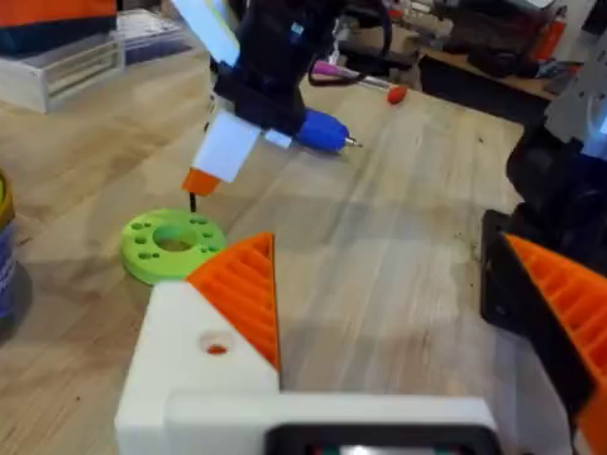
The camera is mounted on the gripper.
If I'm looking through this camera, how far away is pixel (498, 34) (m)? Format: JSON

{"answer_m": 1.853}

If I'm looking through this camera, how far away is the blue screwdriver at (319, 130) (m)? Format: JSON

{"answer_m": 0.598}

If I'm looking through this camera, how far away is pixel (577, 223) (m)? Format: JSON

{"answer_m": 0.423}

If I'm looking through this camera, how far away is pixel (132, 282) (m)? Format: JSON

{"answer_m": 0.363}

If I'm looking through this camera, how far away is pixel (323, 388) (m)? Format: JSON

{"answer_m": 0.327}

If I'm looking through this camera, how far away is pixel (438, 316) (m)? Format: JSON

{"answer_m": 0.417}

